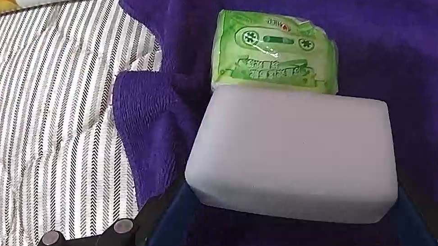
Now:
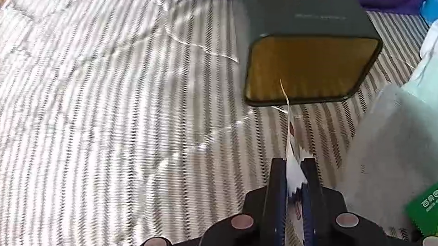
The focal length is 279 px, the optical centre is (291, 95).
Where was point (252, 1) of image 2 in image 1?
out of view
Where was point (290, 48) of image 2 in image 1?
out of view
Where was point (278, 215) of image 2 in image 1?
on the gripper
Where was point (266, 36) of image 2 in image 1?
out of view
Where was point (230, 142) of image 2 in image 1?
out of view
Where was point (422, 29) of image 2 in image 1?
out of view
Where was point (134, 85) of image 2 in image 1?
out of view
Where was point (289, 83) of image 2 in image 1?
out of view
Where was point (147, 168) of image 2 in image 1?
out of view
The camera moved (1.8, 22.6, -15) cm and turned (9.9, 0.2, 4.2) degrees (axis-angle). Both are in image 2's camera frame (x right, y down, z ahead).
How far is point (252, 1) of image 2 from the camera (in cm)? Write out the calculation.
Match in image 1: out of view, so can't triangulate
Depth by eye ≈ 15.3 cm
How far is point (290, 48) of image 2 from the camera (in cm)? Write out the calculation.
Match in image 1: out of view, so can't triangulate
Depth by eye ≈ 14.6 cm
